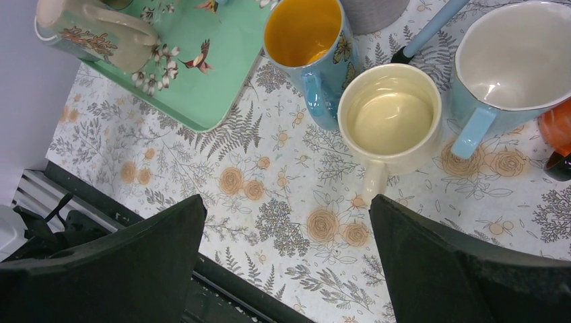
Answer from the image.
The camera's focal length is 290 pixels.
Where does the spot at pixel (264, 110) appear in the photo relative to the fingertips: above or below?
Above.
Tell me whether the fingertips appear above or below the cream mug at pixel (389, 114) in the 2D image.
Below.
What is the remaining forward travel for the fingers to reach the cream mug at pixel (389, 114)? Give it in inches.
7.2 in.
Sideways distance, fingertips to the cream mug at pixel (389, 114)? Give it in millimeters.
Right by 120 mm.
